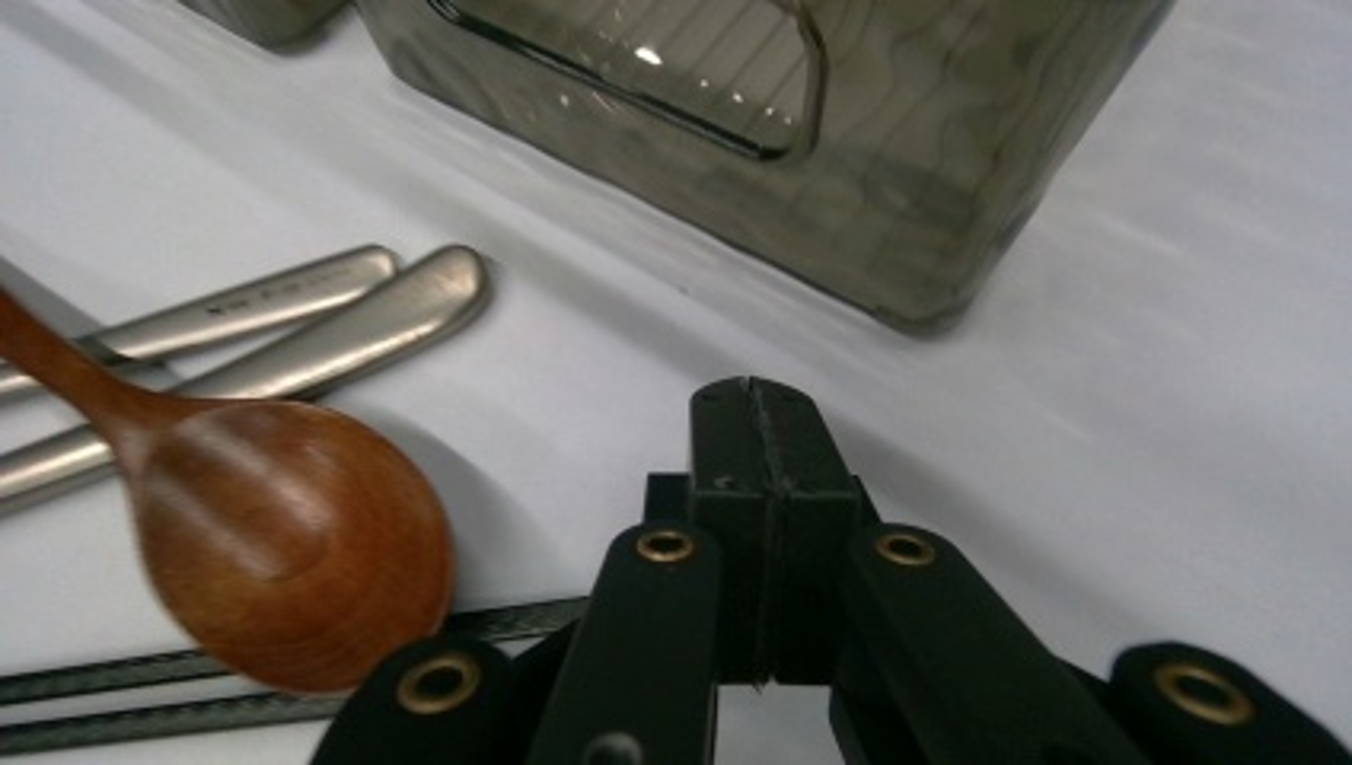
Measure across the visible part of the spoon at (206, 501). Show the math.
Physical size ~ 3.6 cm
Opposite edges: (167, 611), (245, 398)
Size in pixels = sqrt((245 - 167)**2 + (611 - 398)**2) = 227 px
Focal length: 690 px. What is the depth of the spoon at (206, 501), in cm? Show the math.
Depth = focal length * physical size / size in pixels = 690 * 3.6 / 227 = 10.9 cm
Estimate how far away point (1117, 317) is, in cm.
13.3
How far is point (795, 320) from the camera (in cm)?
13.8
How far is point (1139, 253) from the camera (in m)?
0.14
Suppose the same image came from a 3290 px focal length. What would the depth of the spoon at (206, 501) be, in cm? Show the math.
Depth = focal length * physical size / size in pixels = 3290 * 3.6 / 227 = 52.2 cm
